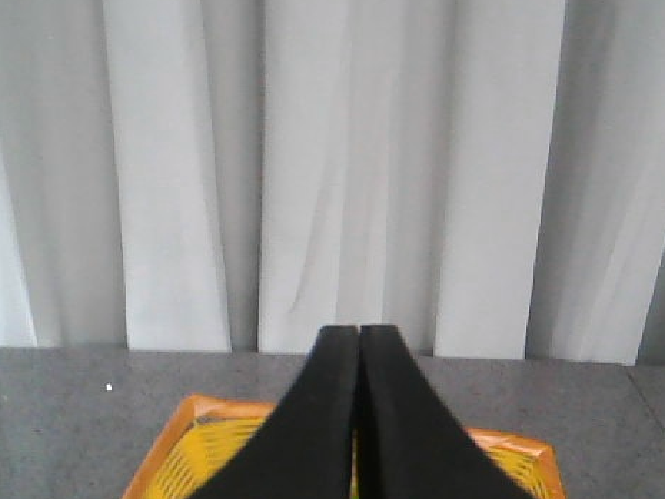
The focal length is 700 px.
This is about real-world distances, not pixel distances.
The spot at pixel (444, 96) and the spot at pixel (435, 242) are 0.145 m apart.
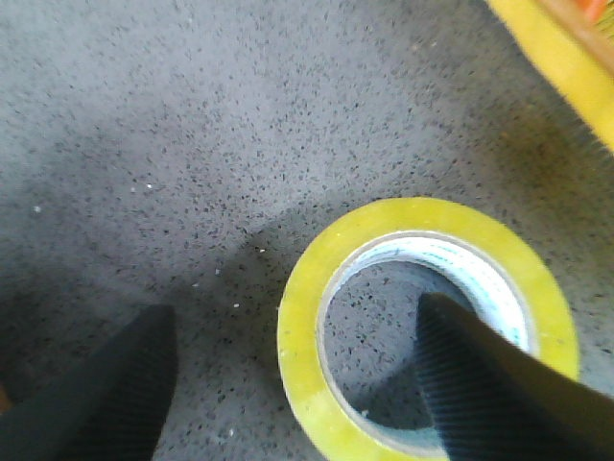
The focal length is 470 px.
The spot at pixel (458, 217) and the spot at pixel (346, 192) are 0.071 m apart.
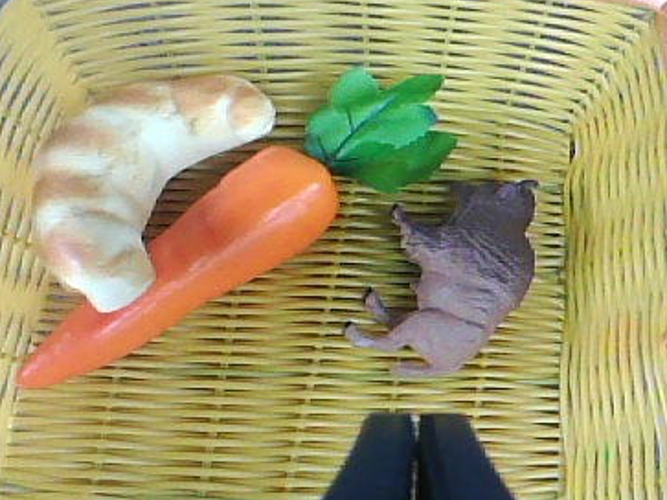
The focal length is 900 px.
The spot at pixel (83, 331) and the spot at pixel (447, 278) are 0.140 m apart.
